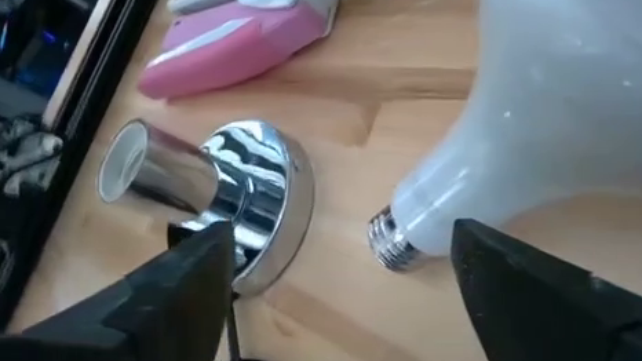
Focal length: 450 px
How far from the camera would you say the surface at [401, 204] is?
6.6 inches
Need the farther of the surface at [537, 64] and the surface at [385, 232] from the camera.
the surface at [385, 232]
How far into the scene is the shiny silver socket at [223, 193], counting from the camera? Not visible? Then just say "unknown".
8.8 inches
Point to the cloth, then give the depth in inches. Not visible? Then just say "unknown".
unknown
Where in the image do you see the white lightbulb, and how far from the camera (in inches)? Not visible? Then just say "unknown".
[586, 98], 4.3 inches
